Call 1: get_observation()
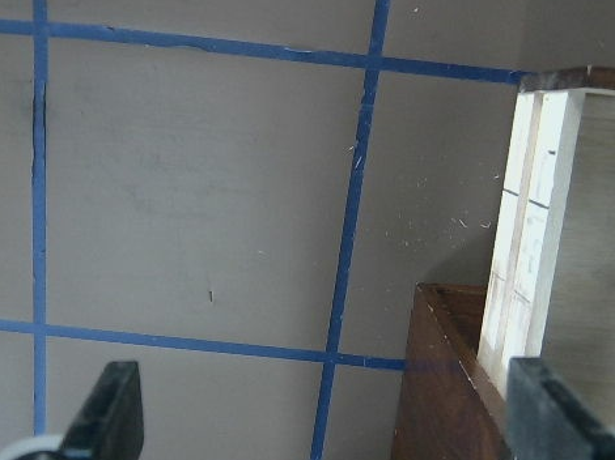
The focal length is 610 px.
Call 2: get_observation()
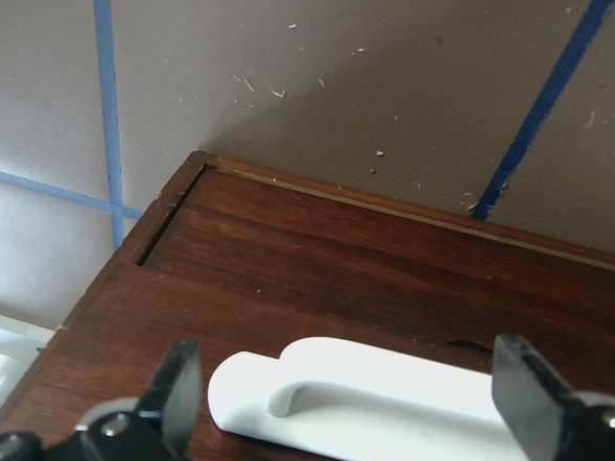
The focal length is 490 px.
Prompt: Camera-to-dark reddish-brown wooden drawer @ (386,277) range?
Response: Its depth is about 24.9 centimetres.

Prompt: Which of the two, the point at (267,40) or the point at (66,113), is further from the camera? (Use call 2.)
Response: My answer is the point at (66,113).

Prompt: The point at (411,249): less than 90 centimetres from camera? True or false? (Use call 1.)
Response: True.

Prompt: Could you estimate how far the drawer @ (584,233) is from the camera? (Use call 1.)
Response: The depth is 35.3 centimetres.

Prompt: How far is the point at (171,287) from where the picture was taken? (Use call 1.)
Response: I'd estimate 48.0 centimetres.

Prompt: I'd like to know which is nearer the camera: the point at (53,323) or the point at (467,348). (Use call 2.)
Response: The closer one is the point at (467,348).

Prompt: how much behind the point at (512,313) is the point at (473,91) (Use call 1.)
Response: It's 11.3 centimetres farther away.

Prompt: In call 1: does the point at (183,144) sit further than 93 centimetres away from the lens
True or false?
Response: False.

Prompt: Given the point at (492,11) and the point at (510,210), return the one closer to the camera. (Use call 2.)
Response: I'd say the point at (492,11).

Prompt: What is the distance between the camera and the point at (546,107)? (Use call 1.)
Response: I'd say 30.4 centimetres.

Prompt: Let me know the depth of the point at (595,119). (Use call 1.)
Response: Roughly 34.0 centimetres from the viewpoint.

